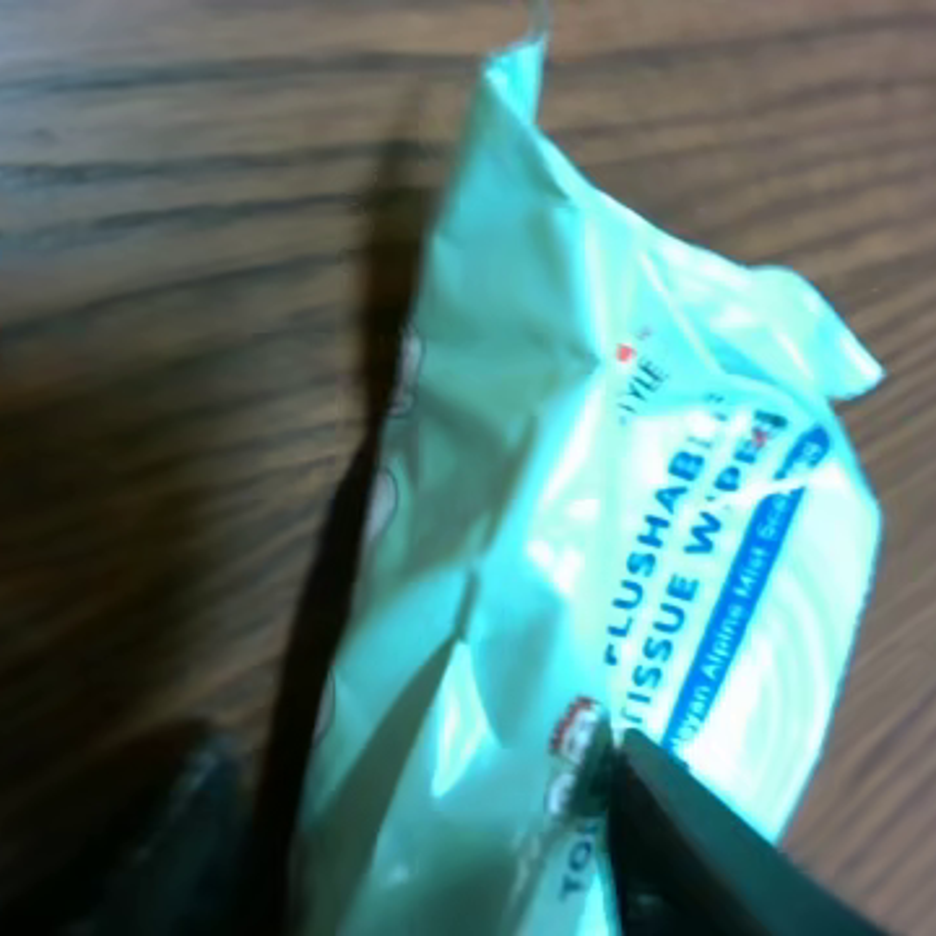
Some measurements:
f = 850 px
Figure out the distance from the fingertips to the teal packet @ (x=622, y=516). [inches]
Roughly 1.5 inches
